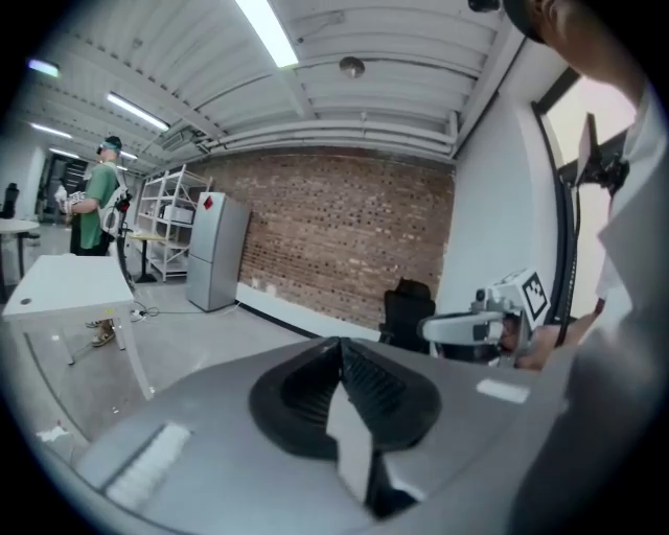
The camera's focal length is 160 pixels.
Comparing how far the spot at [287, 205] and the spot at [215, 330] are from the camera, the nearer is the spot at [215, 330].
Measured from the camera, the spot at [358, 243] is 1.77 m away.
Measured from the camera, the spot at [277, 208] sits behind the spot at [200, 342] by 0.89 m.
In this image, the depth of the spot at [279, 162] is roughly 2.02 m.
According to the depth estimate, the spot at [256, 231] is 2.06 m from the camera.
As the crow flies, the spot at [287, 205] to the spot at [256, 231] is 0.59 m.
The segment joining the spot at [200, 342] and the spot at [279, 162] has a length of 2.43 m.
